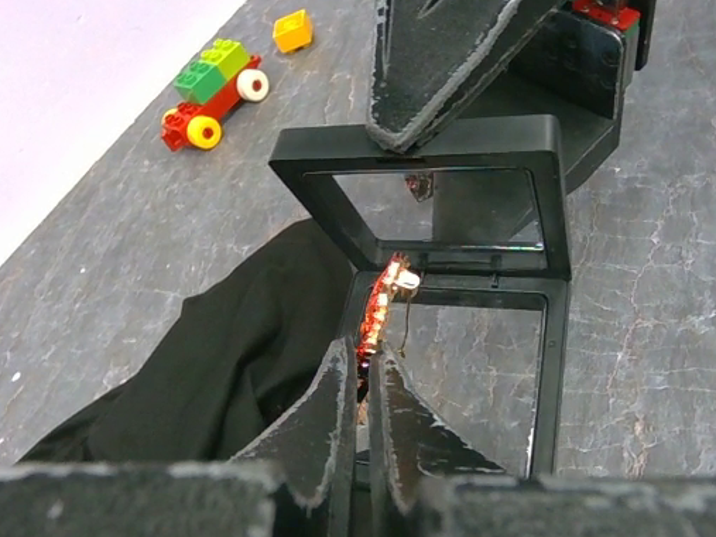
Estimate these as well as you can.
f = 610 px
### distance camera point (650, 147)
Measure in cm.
33.4 centimetres

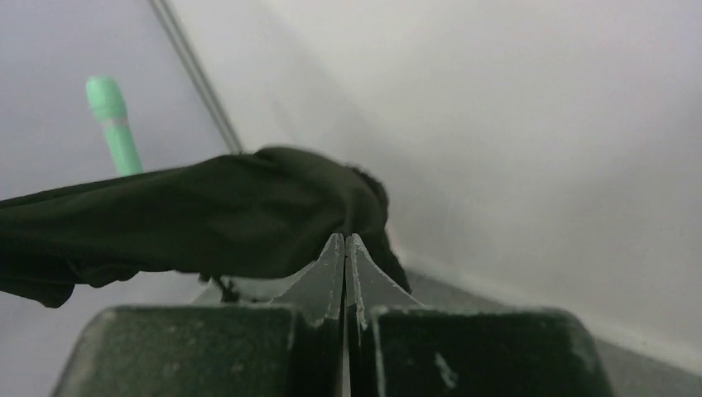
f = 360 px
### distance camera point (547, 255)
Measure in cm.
54.0 centimetres

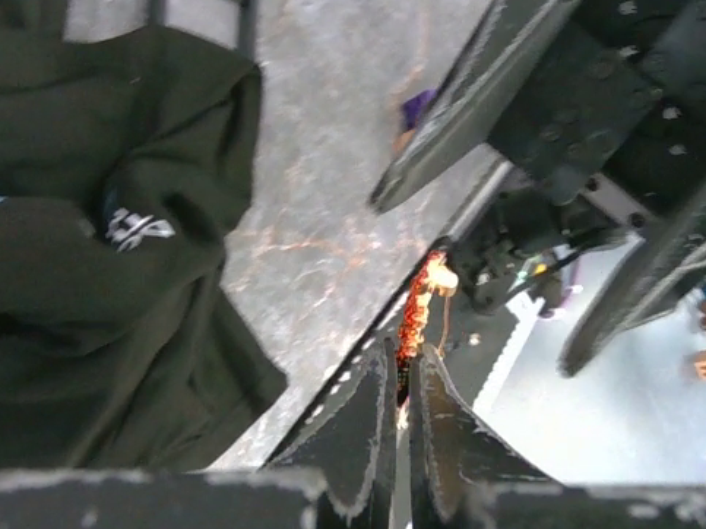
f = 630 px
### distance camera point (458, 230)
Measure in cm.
56.2 centimetres

